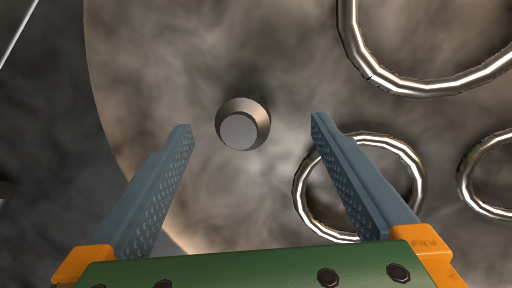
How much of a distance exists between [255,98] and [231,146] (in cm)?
4.9

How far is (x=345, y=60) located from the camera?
207 mm

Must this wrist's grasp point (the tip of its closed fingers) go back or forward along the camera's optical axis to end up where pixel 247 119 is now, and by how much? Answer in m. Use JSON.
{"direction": "forward", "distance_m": 0.034}

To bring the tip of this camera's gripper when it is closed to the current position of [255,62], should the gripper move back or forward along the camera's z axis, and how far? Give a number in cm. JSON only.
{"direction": "forward", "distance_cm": 4.8}

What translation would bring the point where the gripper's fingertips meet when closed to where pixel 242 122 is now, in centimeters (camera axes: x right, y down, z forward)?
(-0.8, -0.8, 3.6)

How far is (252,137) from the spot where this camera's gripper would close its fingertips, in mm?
40

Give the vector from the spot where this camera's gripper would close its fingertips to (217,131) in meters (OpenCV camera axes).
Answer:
(-0.033, -0.002, 0.060)

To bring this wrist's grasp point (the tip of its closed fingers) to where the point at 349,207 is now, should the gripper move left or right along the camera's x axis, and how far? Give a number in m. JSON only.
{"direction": "right", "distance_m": 0.042}

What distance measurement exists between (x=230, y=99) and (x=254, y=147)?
0.162 ft

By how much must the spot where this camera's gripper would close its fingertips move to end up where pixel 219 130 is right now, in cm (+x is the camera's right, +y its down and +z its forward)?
(-3.0, -0.2, 5.6)

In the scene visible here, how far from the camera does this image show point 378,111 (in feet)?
0.72

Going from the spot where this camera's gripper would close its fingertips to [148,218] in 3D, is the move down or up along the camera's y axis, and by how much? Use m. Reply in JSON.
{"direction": "down", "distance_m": 0.039}

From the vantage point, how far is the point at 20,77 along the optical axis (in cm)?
25.9

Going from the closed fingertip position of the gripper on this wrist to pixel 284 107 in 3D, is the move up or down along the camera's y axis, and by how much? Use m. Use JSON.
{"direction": "up", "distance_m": 0.024}

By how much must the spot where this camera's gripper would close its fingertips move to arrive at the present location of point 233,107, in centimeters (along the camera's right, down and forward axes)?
(-1.6, -2.2, 4.5)

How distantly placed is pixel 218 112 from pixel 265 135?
47 millimetres

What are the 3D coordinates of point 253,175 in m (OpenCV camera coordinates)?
(-0.003, 0.034, 0.261)

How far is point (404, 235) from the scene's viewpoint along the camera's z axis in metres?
0.07

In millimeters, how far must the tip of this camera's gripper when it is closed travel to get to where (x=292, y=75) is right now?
79

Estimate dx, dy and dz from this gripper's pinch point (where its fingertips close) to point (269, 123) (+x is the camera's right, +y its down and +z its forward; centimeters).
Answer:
(1.5, -0.8, 5.2)
